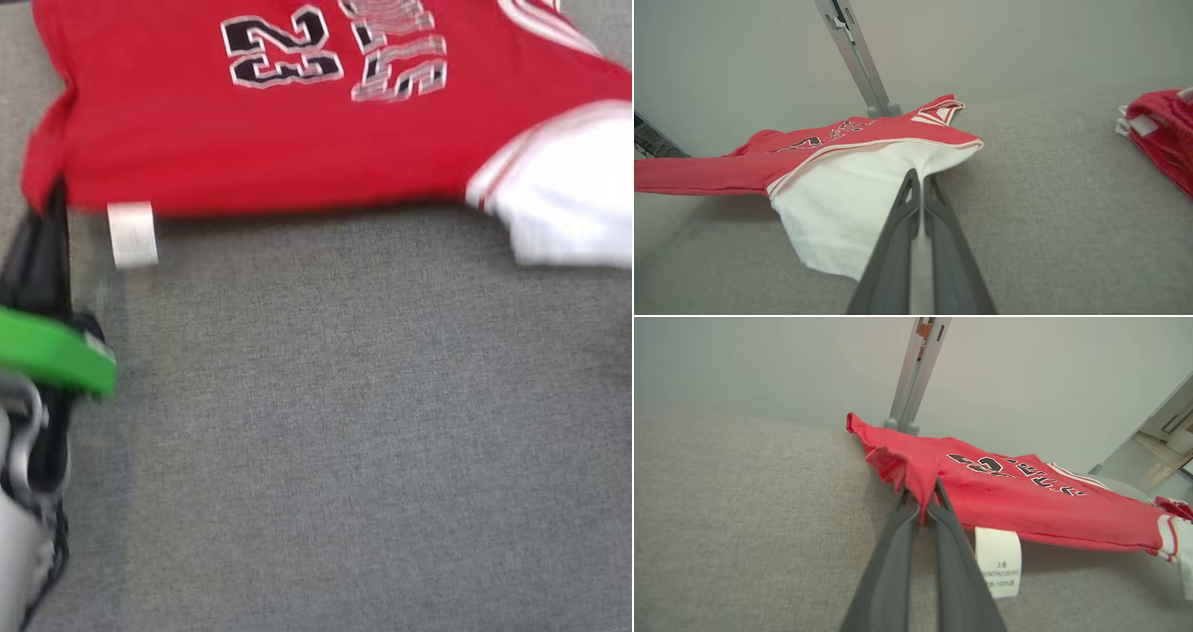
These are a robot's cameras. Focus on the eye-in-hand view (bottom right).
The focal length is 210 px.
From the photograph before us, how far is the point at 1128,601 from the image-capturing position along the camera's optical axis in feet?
0.637

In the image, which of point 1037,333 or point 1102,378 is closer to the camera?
point 1037,333

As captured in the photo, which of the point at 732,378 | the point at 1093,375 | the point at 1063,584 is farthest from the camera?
the point at 1093,375

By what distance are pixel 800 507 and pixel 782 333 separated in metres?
0.460

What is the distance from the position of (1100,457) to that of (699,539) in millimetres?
1261

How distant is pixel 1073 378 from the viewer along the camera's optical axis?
0.640 m

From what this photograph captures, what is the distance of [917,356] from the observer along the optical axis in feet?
1.747

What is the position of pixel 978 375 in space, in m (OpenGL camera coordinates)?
(0.177, 0.252, -0.583)

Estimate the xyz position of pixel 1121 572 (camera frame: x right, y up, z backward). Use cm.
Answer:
(22.8, -11.6, -22.3)

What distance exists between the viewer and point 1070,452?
2.834 ft

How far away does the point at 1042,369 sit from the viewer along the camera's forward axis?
604 mm

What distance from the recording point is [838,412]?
57.8 cm

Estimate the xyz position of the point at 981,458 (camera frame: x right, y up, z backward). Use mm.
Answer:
(96, 13, -306)

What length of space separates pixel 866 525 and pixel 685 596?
0.110 metres

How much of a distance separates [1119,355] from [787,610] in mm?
960

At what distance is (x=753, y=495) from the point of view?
163mm

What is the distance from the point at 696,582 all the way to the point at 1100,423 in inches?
43.21

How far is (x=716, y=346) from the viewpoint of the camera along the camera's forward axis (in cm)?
42.6

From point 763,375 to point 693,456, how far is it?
0.402m

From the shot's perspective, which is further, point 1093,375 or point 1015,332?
point 1093,375

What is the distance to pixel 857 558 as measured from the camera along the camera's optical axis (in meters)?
0.150

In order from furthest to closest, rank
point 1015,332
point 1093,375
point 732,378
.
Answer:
point 1093,375 > point 1015,332 > point 732,378

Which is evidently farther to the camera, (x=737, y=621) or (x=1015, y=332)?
(x=1015, y=332)
